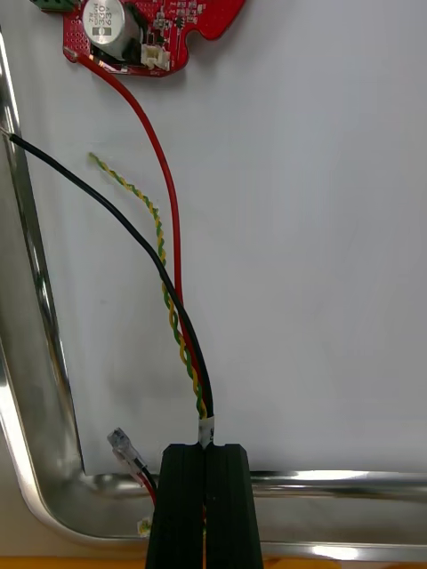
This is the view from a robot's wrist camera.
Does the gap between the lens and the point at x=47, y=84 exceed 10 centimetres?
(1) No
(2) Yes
2
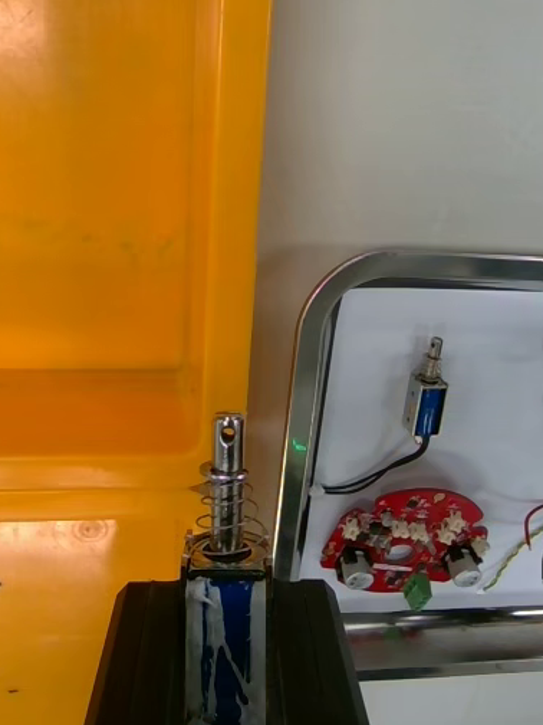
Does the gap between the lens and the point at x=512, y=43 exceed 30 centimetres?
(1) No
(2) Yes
1
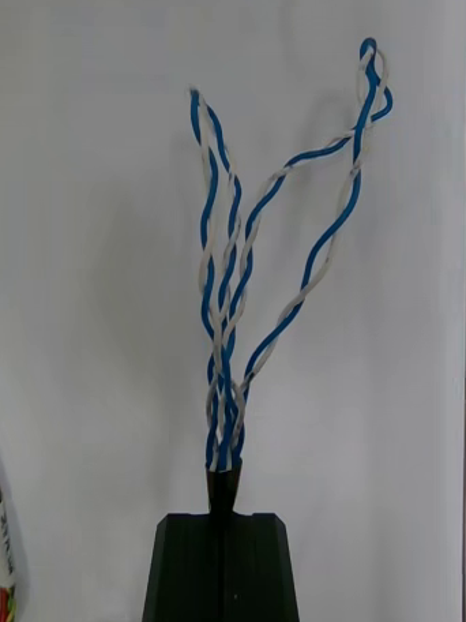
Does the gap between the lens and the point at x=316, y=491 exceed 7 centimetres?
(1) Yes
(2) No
1
